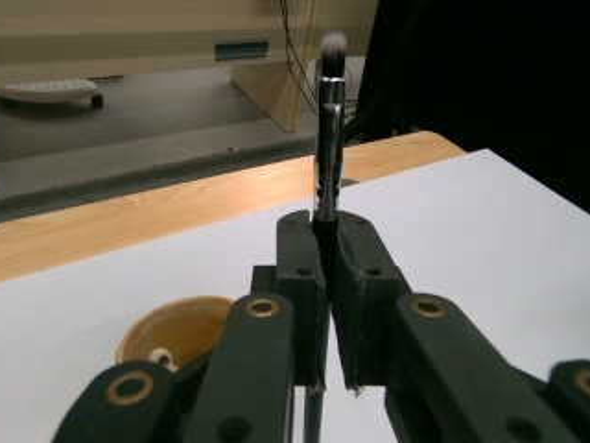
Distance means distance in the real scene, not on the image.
The vector from the point at [247, 78] to the point at [32, 362] has a length of 189.8 cm.
Of the point at [360, 336] and the point at [247, 78], nearest the camera position is the point at [360, 336].
Along the camera's viewing axis, the point at [32, 362] is 26.2 cm out.
From the viewpoint of this photo, the point at [522, 335] is 35.4 cm away.
Looking through the camera, the point at [482, 305] is about 37.3 cm away.
